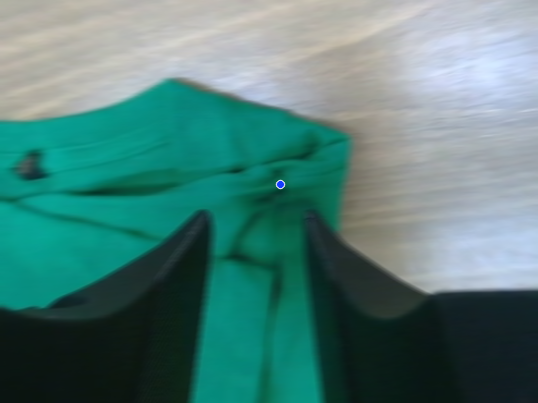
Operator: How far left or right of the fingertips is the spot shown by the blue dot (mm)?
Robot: right 10 mm
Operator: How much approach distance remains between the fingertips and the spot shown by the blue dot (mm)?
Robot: 24 mm
